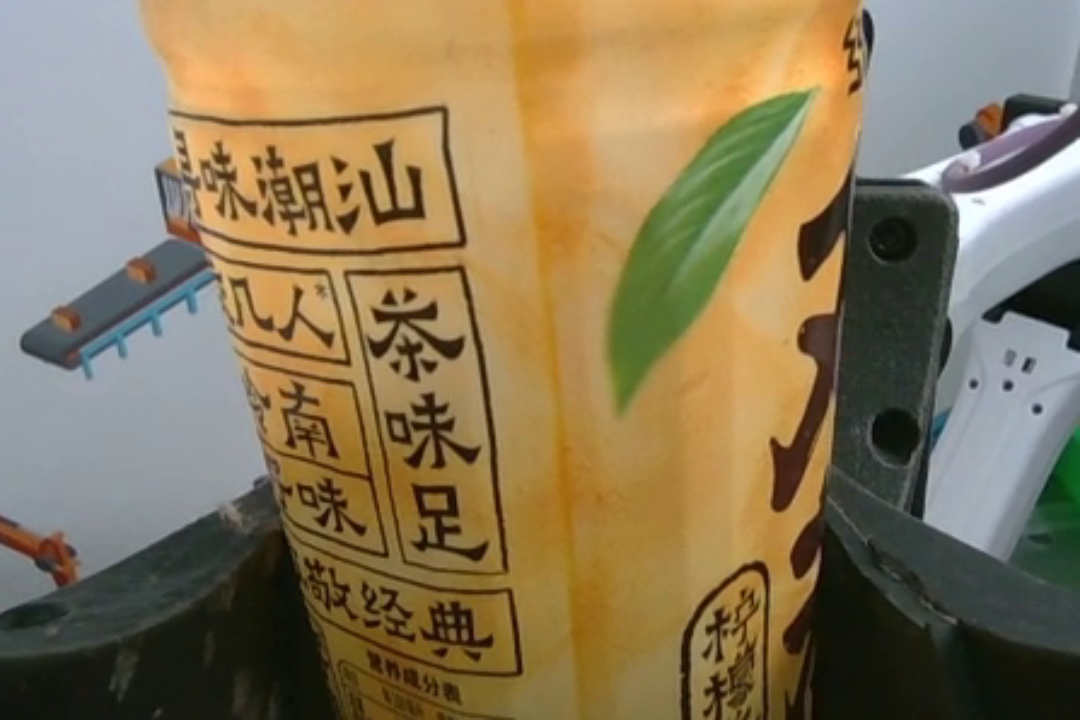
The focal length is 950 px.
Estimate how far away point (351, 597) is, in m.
0.082
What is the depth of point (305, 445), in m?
0.077
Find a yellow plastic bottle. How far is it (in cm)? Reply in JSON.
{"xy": [501, 6], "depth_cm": 5.8}
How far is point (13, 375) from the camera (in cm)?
72.1
